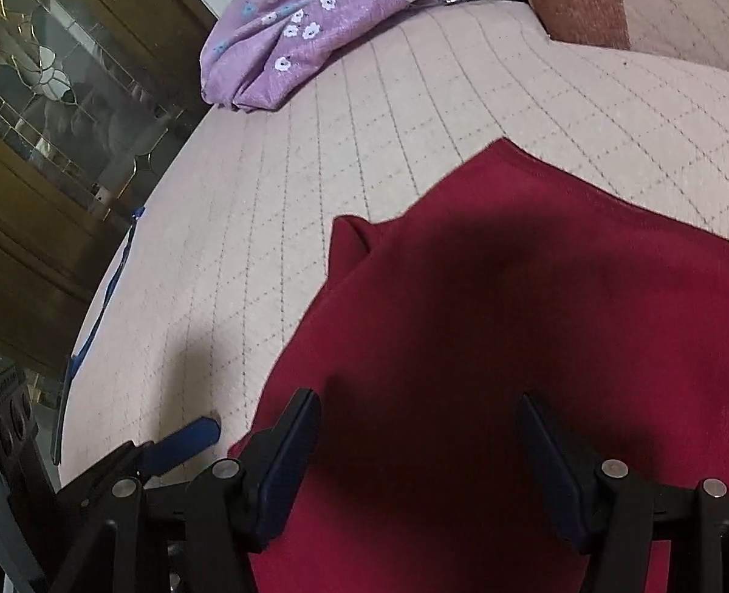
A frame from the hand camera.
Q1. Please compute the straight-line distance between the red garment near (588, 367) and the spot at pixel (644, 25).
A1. 294 millimetres

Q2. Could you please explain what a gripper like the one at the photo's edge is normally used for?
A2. A gripper is normally used for grasping and holding objects.

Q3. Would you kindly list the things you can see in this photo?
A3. I can see a red cloth, a purple floral cloth, a pale quilted surface, a blue cord, a decorative glass panel and black gripper parts.

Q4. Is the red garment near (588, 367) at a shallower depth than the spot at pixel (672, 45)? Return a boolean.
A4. True

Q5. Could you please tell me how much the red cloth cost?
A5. Sorry, I can't tell its price.

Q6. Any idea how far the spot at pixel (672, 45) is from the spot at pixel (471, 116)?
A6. 199 millimetres

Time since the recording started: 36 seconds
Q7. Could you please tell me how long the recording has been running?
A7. The recording has been running for 36 seconds.

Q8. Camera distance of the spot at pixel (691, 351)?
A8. 92 millimetres

